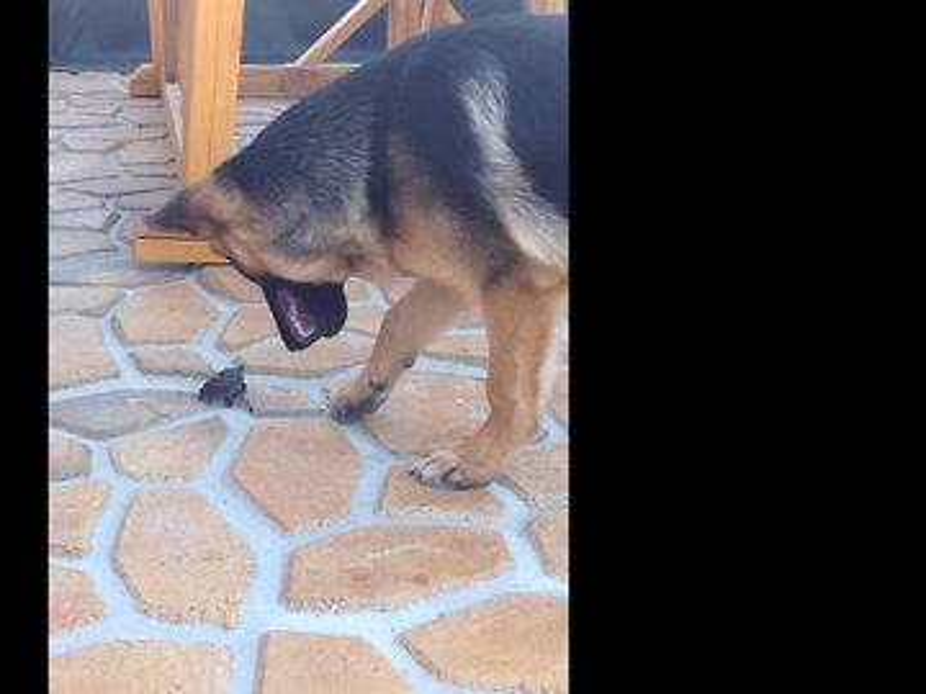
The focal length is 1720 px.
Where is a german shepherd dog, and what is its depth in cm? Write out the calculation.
Position in the image: (420, 217)
Edge pixels: (410, 42), (425, 479)
Apparent span = √((425 − 410)² + (479 − 42)²) = 437 px
Physical span ≈ 53.8 cm
Distance from the camera = focal length × physical span ÷ apparent span = 1720 × 53.8 ÷ 437 = 211.8 cm
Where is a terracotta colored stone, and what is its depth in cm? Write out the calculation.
Position in the image: (392, 566)
Edge pixels: (286, 584), (508, 551)
Apparent span = √((508 − 286)² + (584 − 551)²) = 224 px
Physical span ≈ 28.2 cm
Distance from the camera = focal length × physical span ÷ apparent span = 1720 × 28.2 ÷ 224 = 216.5 cm
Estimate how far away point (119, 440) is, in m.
2.46
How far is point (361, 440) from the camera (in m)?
2.48
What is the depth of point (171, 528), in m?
2.22
